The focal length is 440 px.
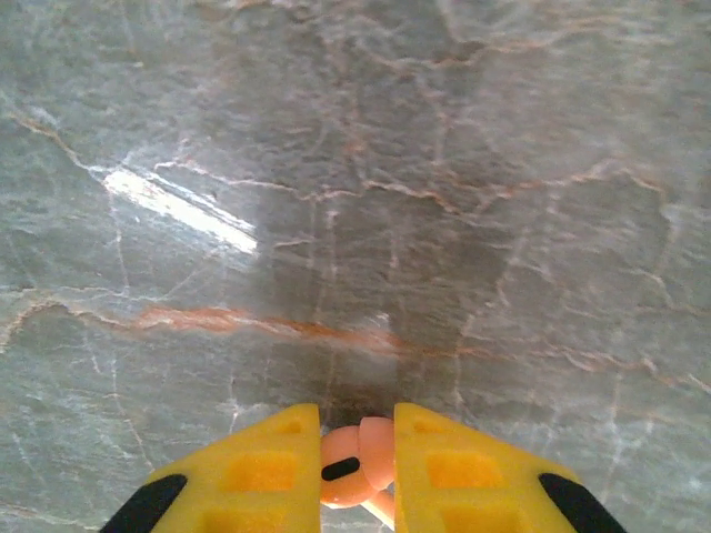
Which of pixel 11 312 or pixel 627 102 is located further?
pixel 11 312

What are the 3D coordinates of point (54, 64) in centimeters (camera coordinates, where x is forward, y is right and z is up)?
(6.5, -4.6, 3.0)

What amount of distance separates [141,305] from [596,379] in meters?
0.09

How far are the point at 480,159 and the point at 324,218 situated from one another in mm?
27

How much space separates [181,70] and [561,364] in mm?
88

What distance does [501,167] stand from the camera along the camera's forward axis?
70 mm

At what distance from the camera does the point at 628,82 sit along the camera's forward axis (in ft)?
0.21

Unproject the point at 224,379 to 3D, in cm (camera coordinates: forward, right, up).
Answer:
(9.5, -3.0, -2.5)

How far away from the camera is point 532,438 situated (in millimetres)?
99

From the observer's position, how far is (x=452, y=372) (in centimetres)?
9.1

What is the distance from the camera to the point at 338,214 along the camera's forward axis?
0.07 m

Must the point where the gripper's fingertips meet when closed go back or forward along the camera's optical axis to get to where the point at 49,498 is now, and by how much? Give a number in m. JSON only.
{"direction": "forward", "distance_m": 0.025}

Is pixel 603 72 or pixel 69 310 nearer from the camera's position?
pixel 603 72

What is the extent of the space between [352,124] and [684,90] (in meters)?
0.05

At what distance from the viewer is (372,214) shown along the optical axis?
0.07m

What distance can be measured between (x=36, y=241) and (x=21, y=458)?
0.223 feet

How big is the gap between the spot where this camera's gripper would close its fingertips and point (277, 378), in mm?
21

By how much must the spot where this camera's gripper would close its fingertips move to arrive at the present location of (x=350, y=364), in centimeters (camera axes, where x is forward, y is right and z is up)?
(-0.3, -0.2, 1.4)

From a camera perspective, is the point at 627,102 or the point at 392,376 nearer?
the point at 627,102

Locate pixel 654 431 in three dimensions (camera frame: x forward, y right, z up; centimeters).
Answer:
(9.6, 6.6, -3.8)

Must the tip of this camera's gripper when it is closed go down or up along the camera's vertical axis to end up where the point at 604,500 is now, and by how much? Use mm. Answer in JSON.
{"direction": "down", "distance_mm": 25}

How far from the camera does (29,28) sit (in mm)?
63

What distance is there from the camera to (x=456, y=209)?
0.241ft

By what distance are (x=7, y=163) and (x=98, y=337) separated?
0.04 meters

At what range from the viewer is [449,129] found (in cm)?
6.7
